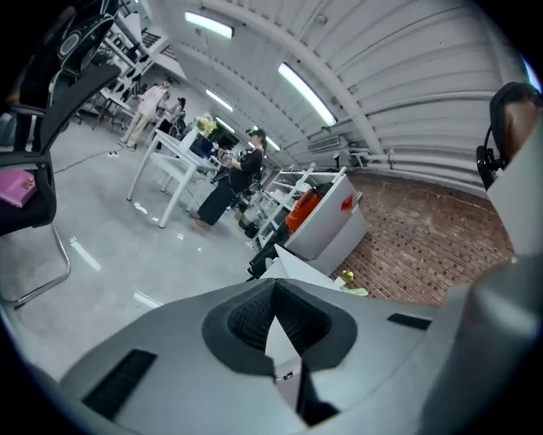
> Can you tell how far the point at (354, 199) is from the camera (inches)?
48.7 inches
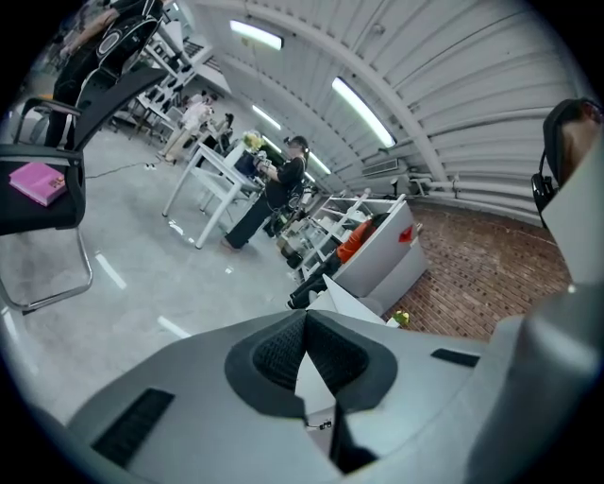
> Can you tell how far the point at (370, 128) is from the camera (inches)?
85.3 inches
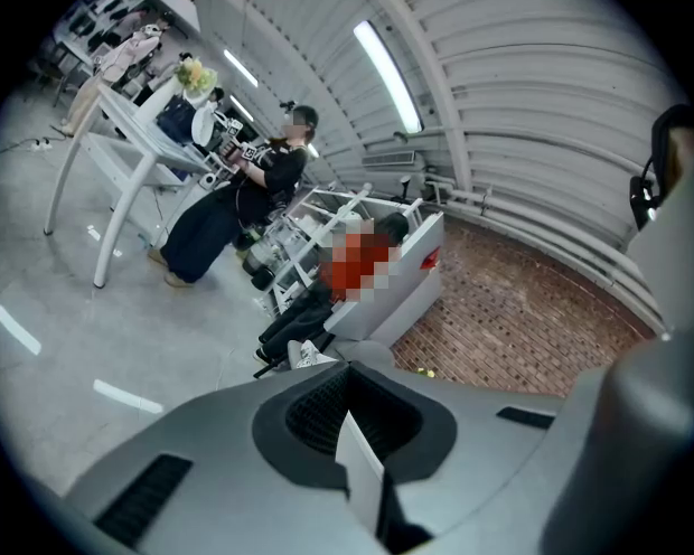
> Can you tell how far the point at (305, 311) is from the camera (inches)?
47.6 inches
